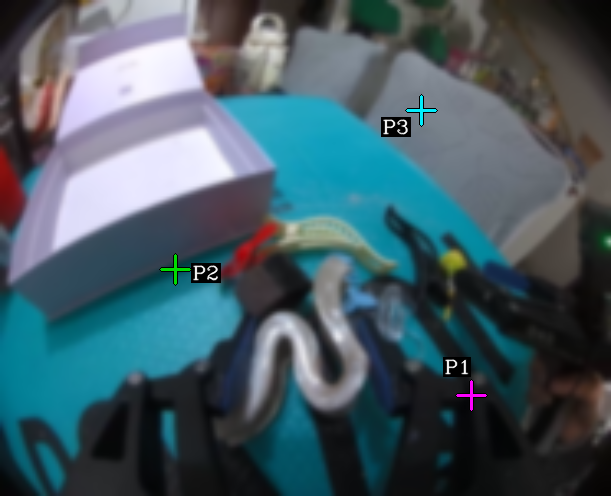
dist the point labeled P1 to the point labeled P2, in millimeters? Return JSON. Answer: {"answer_mm": 184}
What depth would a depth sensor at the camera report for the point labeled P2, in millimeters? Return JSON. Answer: {"answer_mm": 154}
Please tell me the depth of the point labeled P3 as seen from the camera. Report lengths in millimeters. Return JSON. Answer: {"answer_mm": 369}
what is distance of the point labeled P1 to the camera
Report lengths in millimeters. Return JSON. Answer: {"answer_mm": 52}
